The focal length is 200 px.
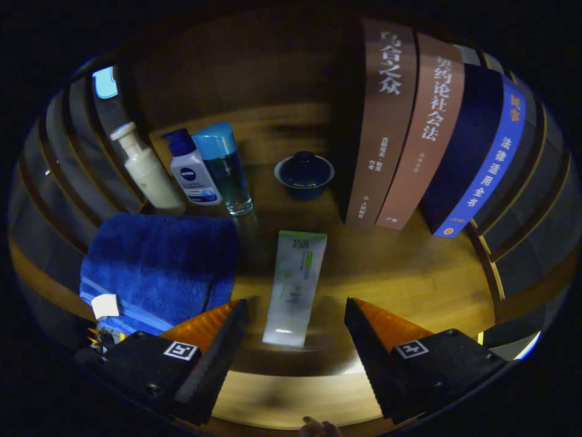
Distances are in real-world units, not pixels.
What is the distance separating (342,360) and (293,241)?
158mm

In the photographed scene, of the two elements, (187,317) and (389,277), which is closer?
(187,317)

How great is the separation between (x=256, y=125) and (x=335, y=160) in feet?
0.483

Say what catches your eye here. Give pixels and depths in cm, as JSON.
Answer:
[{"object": "countertop", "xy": [427, 273], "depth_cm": 17.8}]

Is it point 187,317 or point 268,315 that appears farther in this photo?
point 268,315

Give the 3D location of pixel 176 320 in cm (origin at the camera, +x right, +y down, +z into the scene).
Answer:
(-8.9, 8.8, 11.5)

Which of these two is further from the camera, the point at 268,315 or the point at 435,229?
the point at 435,229

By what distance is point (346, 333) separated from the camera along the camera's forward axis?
0.491 ft

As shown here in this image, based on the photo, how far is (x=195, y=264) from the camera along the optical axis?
6.05 inches

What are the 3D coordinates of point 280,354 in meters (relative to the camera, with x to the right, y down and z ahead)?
(-0.011, 0.142, 0.140)

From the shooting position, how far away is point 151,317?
112 millimetres

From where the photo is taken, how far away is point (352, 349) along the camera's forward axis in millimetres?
136

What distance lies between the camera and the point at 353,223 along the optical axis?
225mm

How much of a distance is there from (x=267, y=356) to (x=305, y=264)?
0.387 ft

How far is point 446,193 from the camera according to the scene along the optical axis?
0.178m

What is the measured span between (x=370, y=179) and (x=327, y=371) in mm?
205

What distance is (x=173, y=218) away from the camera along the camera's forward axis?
0.622 ft

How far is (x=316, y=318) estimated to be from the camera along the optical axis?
6.46 inches
